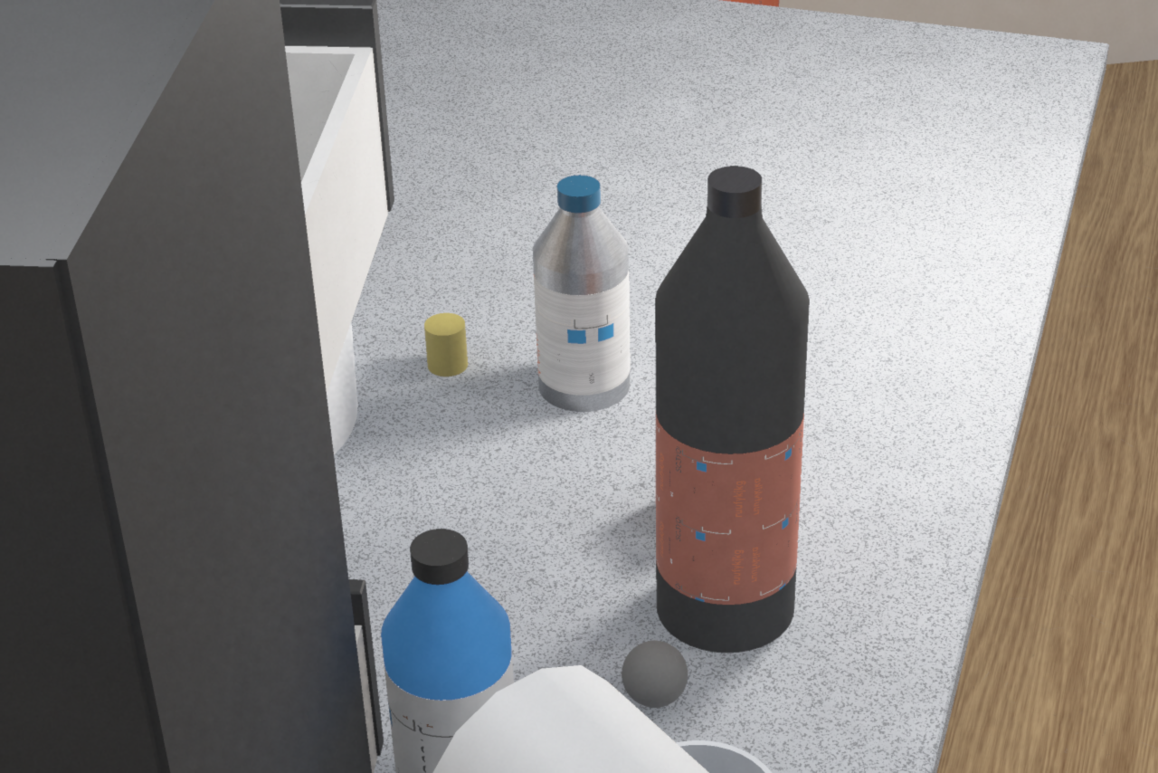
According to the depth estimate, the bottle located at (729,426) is 1.153 m from the camera.
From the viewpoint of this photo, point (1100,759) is 2.332 m away.
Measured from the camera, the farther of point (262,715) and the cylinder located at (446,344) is the cylinder located at (446,344).
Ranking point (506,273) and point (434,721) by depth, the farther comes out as point (506,273).
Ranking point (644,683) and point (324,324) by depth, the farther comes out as point (644,683).
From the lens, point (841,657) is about 1.249 m away.
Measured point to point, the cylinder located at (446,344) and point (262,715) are 0.655 m apart.
